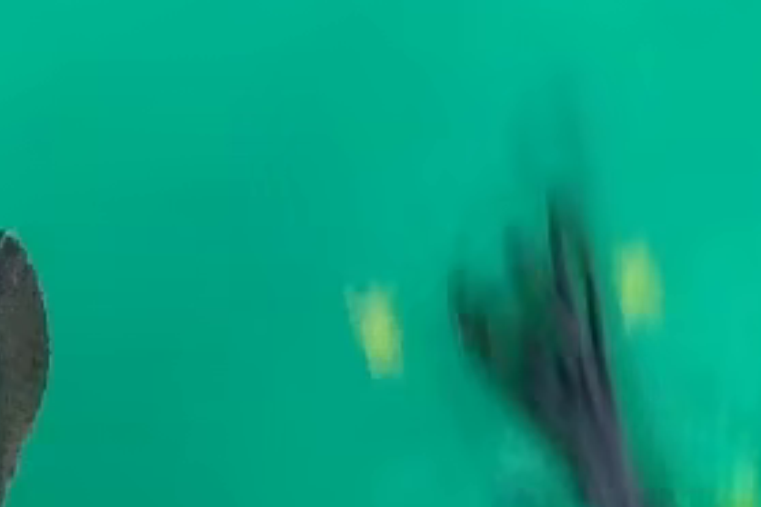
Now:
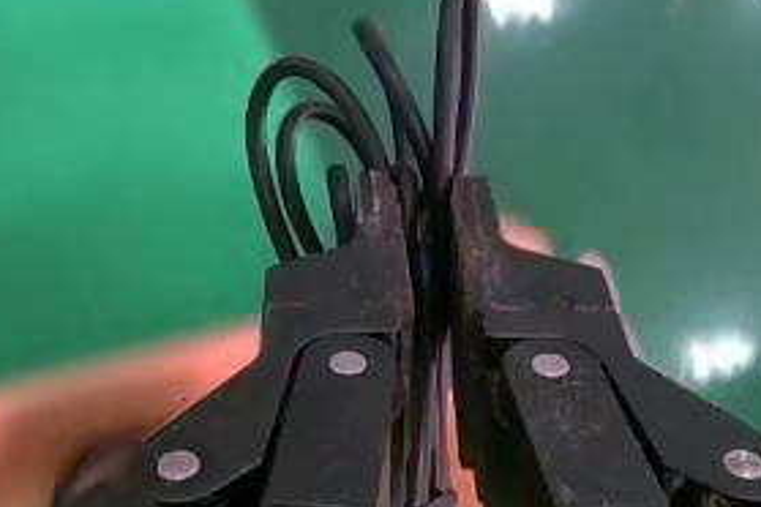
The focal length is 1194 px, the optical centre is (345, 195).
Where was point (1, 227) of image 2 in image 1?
out of view
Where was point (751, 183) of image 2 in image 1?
out of view
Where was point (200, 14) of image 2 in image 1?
out of view
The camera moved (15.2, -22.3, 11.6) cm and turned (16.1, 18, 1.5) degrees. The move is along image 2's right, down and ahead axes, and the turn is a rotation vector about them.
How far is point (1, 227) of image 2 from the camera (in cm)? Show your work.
In image 1: out of view, so can't triangulate
Estimated depth ~ 42.8 cm
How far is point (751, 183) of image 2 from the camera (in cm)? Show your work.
In image 1: out of view, so can't triangulate
Estimated depth ~ 68.3 cm
